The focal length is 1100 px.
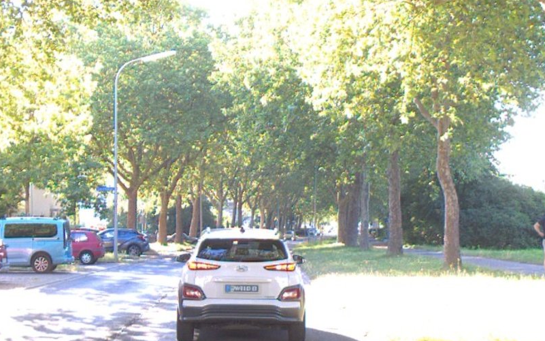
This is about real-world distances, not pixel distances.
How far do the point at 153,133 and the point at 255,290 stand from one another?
161 feet

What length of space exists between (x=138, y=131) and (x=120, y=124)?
112 cm

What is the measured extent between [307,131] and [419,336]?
1427 inches

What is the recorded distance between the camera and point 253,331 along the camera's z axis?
15.2 metres

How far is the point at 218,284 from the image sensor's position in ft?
47.3

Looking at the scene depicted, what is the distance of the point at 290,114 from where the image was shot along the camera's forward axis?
4271 cm

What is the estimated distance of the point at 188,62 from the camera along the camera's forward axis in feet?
217

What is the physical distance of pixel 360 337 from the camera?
16.5 meters

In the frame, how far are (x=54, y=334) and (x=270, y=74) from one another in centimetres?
2899

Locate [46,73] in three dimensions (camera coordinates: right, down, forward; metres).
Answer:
(-5.95, -2.42, 28.92)

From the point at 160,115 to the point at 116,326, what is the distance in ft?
149

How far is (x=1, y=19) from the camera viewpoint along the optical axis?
25978 mm

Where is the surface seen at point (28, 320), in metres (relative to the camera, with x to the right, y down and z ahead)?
(-4.25, 2.48, 18.99)

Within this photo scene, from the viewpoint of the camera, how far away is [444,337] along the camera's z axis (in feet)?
46.1

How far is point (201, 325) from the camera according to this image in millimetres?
14507

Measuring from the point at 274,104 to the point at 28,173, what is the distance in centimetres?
1319

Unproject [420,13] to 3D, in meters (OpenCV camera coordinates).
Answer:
(3.38, -3.42, 25.35)

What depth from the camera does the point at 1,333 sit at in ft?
53.8
